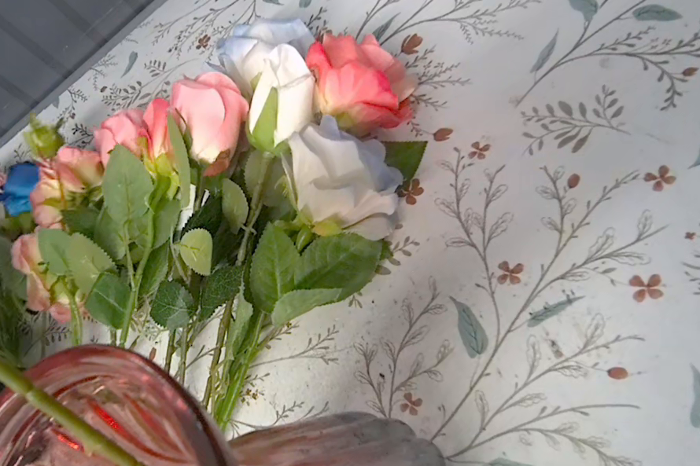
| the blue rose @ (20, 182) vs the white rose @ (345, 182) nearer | white rose |
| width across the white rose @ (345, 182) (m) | 0.064 |
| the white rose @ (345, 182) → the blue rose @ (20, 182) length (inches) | 12.6 |
